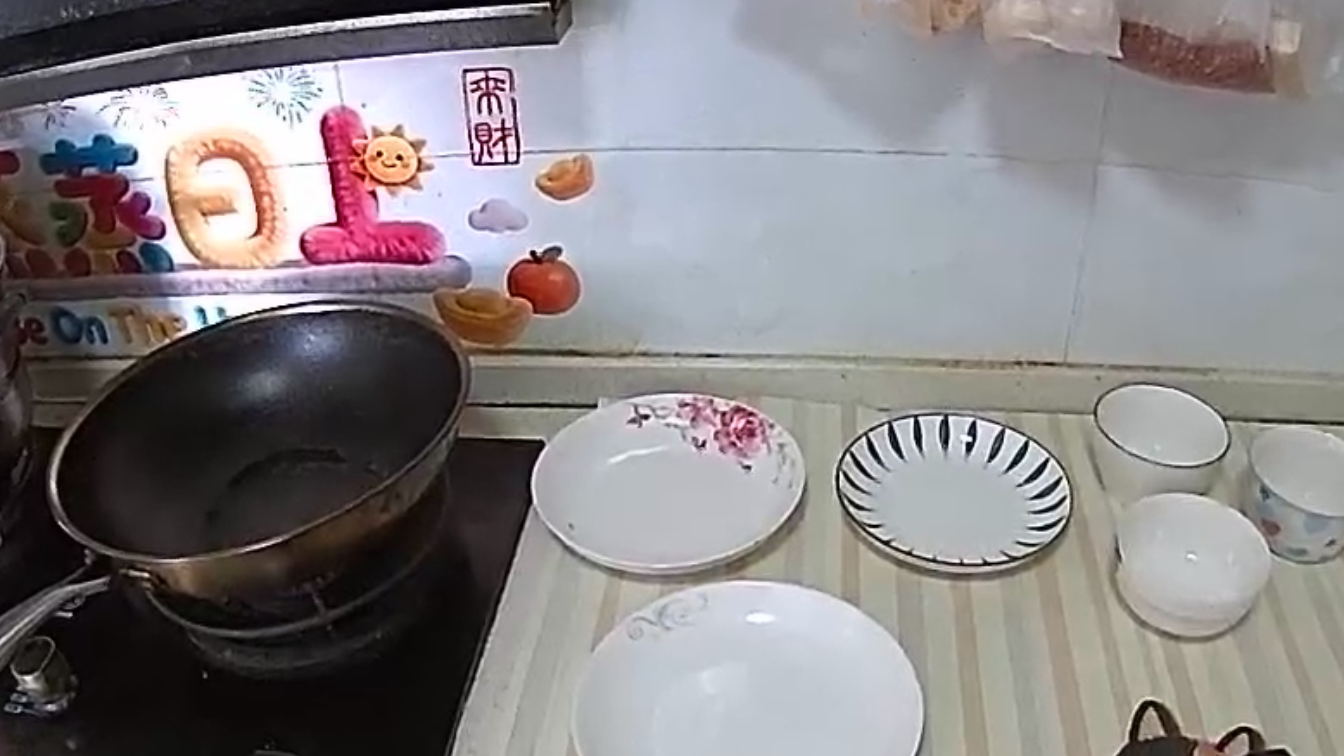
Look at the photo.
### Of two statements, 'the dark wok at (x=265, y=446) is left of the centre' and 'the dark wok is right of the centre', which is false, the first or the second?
The second

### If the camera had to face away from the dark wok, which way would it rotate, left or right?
Right

